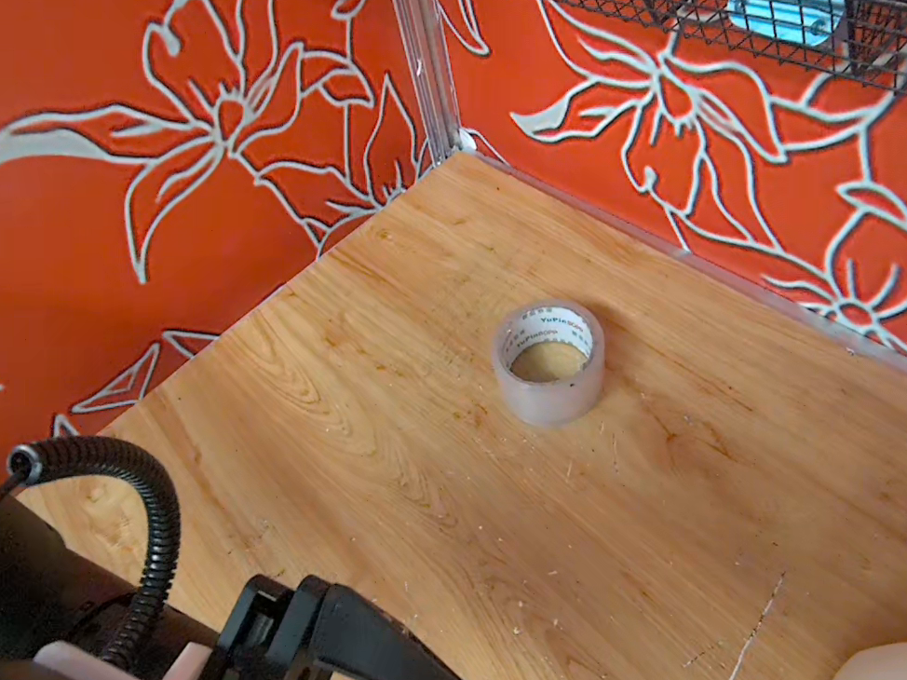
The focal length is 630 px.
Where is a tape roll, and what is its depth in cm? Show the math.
Position in the image: (545, 401)
Opposite edges: (548, 301), (548, 427)
Size in the image = 427 - 301 = 126 px
True size ≈ 10.5 cm
Depth = focal length * true size / size in the image = 630 * 10.5 / 126 = 52.5 cm
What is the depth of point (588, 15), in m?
0.552
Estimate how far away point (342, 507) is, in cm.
52.8
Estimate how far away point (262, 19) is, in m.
0.609
